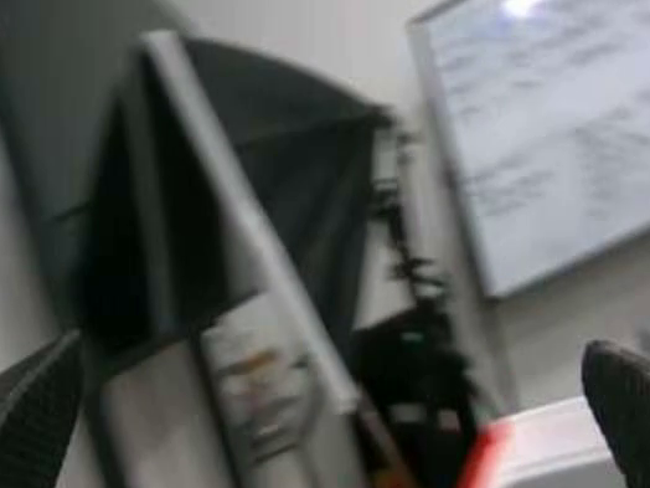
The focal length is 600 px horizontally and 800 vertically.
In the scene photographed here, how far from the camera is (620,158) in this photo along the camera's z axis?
240.4 centimetres

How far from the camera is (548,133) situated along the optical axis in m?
2.43

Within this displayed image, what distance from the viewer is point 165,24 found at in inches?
51.43

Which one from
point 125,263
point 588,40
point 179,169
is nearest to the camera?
point 125,263

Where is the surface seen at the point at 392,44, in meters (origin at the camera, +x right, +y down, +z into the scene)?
(0.279, -0.621, 2.636)

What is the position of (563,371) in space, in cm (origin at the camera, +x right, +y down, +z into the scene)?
(102.7, 42.0, 264.5)

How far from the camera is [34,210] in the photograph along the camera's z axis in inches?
30.15

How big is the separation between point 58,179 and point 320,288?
1.926ft

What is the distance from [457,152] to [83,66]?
69.57 inches

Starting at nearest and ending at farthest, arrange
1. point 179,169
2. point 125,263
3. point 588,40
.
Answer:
point 125,263 < point 179,169 < point 588,40

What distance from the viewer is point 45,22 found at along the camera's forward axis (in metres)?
0.87

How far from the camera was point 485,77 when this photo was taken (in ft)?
8.04

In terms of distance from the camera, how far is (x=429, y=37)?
247.3 centimetres

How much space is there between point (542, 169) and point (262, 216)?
1.57m

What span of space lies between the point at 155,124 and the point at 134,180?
16.2 centimetres

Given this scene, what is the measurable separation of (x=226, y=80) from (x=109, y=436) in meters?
0.59

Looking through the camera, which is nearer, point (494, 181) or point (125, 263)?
point (125, 263)

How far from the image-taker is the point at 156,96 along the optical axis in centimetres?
116.9

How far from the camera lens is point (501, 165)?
2.45 m

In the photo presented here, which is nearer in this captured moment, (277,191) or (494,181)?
(277,191)

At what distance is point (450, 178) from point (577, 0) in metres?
0.67

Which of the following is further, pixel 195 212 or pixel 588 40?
pixel 588 40

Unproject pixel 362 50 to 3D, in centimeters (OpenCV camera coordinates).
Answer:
(15.5, -60.8, 265.1)
